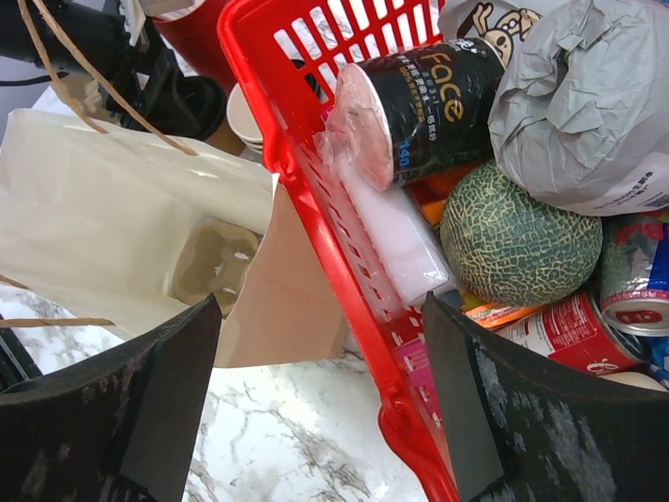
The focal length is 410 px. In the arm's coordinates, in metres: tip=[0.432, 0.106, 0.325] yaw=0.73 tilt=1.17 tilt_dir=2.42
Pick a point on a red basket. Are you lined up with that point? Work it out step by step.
Red basket: pixel (393, 347)
Spot straight below the gripper: (364, 328)
Gap right in the image ≈ 0.014 m
Gap up in the image ≈ -0.010 m
Image right, in the arm's axes = (cos(yaw), sin(yaw)) = (cos(0.73), sin(0.73)) = (0.745, 0.667)
Image up, in the arm's axes = (-sin(yaw), cos(yaw)) = (-0.667, 0.745)
Move = gap right * image right + gap up * image up = 0.014 * (0.745, 0.667) + (-0.010) * (-0.667, 0.745) = (0.017, 0.002) m
New position = tip + move = (0.432, 0.106) + (0.017, 0.002) = (0.449, 0.108) m
Distance to move = sqrt(0.017^2 + 0.002^2) = 0.017 m
Lined up (within 0.02 m)? 0.017 < 0.02, so yes
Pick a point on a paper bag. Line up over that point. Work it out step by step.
Paper bag: pixel (102, 209)
Spot straight below the gripper: (364, 328)
Gap right in the image ≈ -0.249 m
Gap up in the image ≈ 0.121 m
Image right, in the arm's axes = (cos(yaw), sin(yaw)) = (cos(0.73), sin(0.73)) = (0.745, 0.667)
Image up, in the arm's axes = (-sin(yaw), cos(yaw)) = (-0.667, 0.745)
Move = gap right * image right + gap up * image up = -0.249 * (0.745, 0.667) + 0.121 * (-0.667, 0.745) = (-0.266, -0.076) m
New position = tip + move = (0.432, 0.106) + (-0.266, -0.076) = (0.166, 0.030) m
Distance to move = sqrt((-0.266)^2 + (-0.076)^2) = 0.277 m
Already lined up (within 0.02 m)? 0.277 >= 0.02, so no
